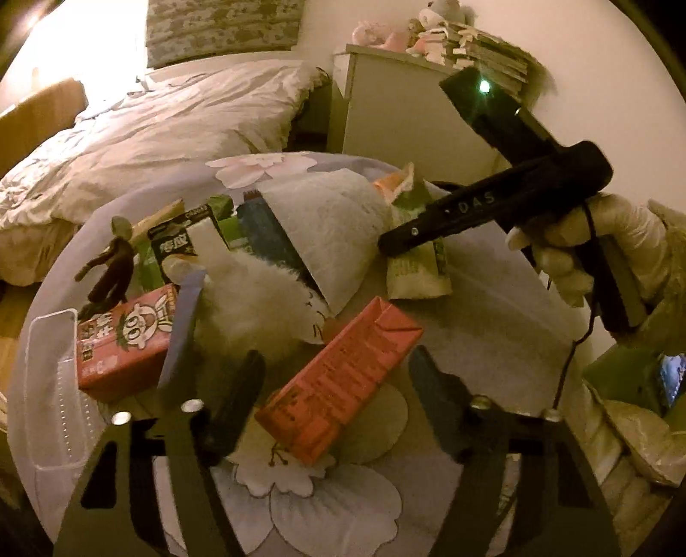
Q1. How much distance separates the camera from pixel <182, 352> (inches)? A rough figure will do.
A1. Pixel <182, 352> sits about 4 in away.

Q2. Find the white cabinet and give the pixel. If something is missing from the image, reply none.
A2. <398, 116>

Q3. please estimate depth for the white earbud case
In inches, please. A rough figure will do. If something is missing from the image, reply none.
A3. none

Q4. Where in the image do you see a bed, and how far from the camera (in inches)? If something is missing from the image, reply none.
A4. <163, 142>, 19 in

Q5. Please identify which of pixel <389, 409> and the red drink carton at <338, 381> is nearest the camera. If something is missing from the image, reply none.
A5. The red drink carton at <338, 381> sits closer.

